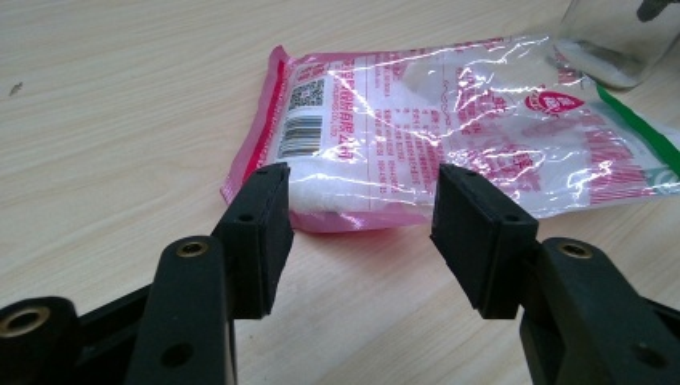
For this image, determine the depth of the pink bag at pixel [417, 135].
A: 291 millimeters
B: 713 millimeters
C: 186 millimeters
D: 456 millimeters
Answer: C
Depth estimate for the surface at [108, 252], please.
A: 596 millimeters
B: 1121 millimeters
C: 168 millimeters
D: 317 millimeters
Answer: C
Range to the surface at [364, 201]?
A: 224 millimeters
B: 160 millimeters
Answer: B
